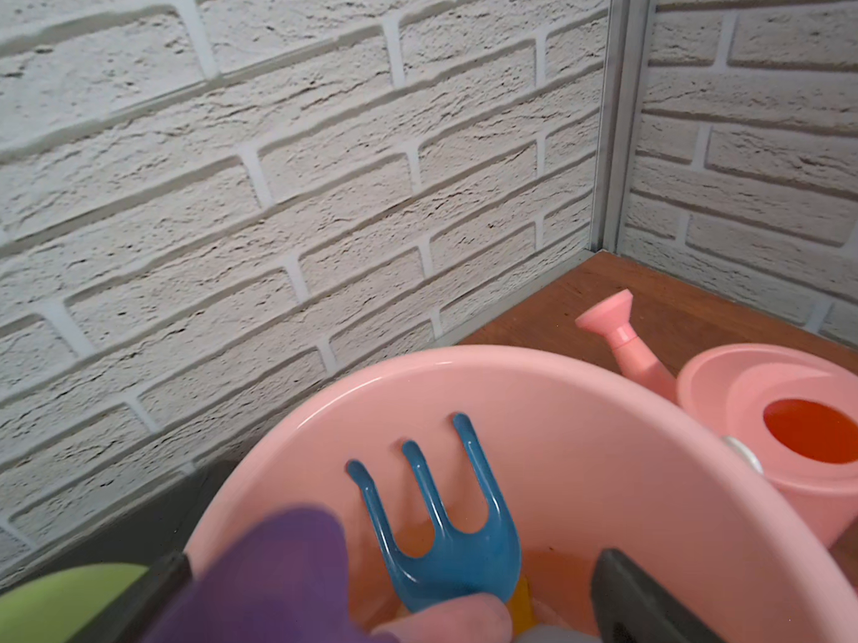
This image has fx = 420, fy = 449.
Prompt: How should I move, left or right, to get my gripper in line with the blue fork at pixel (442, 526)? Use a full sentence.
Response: The blue fork at pixel (442, 526) lies to the gripper's right.

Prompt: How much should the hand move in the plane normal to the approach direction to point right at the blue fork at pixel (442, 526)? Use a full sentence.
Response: In the end effector's frame, pointing the fingers straight at the blue fork at pixel (442, 526) calls for a shift of 2.5cm to the right and 10.1cm down.

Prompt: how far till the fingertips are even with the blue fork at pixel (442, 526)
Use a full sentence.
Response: Counting only the direction the gripper points, the blue fork at pixel (442, 526) is ahead of the jaw tips by 9.1cm.

